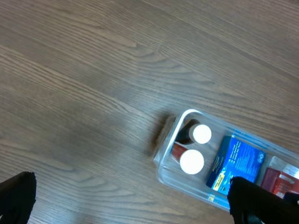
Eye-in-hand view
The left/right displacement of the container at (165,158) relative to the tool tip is 5.4 centimeters right.
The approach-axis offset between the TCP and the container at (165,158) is 18.6 centimeters.
